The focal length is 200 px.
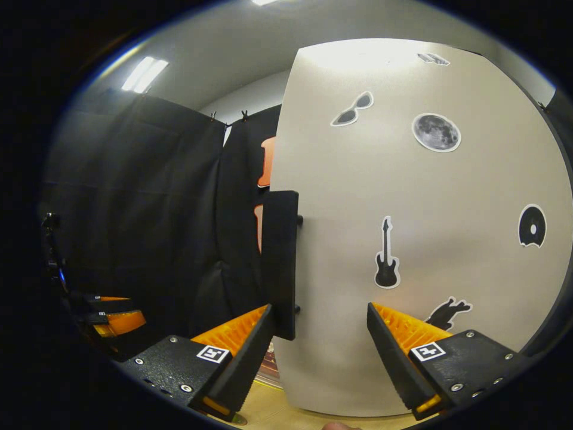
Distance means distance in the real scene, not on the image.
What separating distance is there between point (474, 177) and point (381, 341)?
14.4 cm

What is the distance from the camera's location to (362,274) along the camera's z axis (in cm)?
12.9

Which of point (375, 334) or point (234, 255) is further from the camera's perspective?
point (234, 255)

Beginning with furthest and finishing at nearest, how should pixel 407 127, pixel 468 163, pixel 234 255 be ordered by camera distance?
pixel 234 255 → pixel 407 127 → pixel 468 163

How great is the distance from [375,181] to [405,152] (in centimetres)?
3.6

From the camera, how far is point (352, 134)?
0.149m

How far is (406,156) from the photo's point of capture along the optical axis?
4.68 inches

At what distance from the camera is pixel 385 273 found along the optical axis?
11.8 centimetres

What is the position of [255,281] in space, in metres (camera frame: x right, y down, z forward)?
(-0.157, 0.351, 0.855)

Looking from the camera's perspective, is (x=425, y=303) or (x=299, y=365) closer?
(x=425, y=303)

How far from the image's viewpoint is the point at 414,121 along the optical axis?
0.115 metres

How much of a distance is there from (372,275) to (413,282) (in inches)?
1.24

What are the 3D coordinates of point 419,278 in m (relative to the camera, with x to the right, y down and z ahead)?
(0.090, 0.050, 0.102)

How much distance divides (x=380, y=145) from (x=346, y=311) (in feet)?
0.509

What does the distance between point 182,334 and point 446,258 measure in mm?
1212

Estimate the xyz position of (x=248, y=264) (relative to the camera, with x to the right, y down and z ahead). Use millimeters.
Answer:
(-185, 260, 877)

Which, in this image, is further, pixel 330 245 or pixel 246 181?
pixel 246 181

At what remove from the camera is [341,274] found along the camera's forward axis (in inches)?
5.44

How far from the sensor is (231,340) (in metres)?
0.087

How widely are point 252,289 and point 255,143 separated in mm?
869

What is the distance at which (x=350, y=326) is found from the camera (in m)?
0.126

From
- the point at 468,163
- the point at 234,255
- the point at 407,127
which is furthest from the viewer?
the point at 234,255

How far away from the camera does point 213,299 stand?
0.948m
